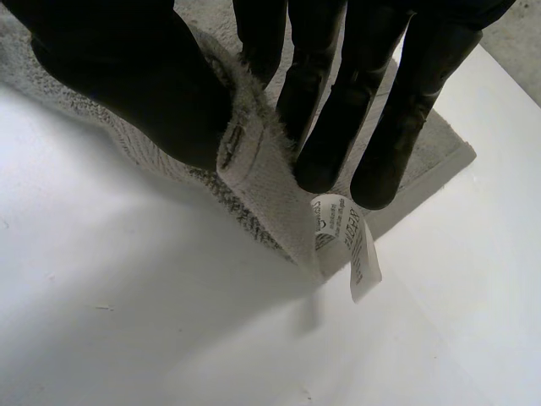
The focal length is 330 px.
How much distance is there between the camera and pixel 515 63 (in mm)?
572

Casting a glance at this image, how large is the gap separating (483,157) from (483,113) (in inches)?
3.66

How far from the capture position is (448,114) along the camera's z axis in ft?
1.42

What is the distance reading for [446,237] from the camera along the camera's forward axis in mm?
337

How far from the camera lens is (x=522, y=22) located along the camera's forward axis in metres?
0.55

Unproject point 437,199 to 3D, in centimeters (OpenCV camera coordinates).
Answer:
(18.3, -0.1, 35.7)

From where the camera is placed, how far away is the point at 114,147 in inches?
10.45

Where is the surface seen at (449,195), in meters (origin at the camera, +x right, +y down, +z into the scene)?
(0.200, -0.005, 0.365)

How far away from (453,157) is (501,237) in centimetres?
10.4

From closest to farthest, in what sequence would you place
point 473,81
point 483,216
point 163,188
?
point 163,188, point 483,216, point 473,81

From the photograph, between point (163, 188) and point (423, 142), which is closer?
point (163, 188)

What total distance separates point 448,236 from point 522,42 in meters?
0.44

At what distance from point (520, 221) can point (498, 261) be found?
0.260 feet

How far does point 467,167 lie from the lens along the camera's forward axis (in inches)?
15.69

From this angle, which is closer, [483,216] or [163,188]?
[163,188]

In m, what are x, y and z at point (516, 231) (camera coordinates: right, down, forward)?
(0.285, 0.036, 0.378)

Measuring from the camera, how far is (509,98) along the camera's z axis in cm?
53.2

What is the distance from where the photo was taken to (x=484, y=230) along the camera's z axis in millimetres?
361

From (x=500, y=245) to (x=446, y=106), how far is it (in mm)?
193

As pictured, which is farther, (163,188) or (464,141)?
(464,141)

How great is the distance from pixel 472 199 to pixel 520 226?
2.73 inches

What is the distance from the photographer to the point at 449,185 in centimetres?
37.3

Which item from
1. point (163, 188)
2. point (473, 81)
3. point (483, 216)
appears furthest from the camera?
point (473, 81)
